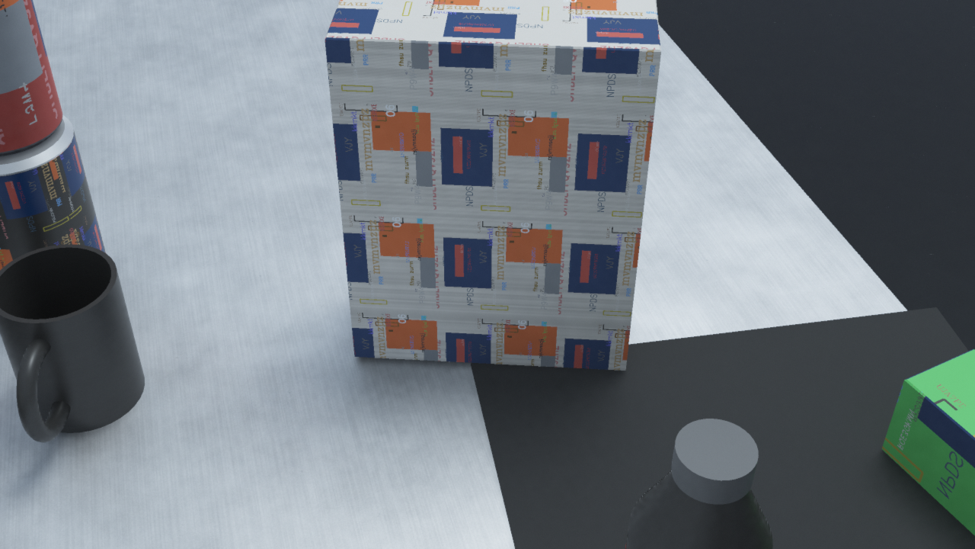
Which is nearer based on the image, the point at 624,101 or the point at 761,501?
the point at 624,101

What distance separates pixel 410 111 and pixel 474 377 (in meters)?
0.174

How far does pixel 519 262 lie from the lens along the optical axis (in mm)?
628

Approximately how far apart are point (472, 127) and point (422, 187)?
4.6 centimetres

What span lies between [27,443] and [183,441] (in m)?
0.085

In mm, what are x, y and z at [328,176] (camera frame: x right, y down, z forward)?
(-115, -71, 832)

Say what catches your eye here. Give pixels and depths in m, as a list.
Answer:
- box (493,175): 0.593 m

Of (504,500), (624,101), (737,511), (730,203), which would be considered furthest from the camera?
(730,203)

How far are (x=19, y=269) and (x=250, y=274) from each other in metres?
0.156

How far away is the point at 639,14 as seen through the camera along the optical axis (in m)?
0.571

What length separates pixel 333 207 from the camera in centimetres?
80.2

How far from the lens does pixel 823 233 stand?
30.75 inches

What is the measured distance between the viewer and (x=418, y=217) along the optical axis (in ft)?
2.012

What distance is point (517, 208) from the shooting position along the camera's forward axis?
23.82 inches

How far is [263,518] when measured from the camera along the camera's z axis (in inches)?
23.25

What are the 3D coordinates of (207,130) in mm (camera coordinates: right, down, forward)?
(-215, -110, 879)

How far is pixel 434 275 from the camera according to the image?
2.093 ft

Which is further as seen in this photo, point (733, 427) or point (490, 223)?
point (490, 223)
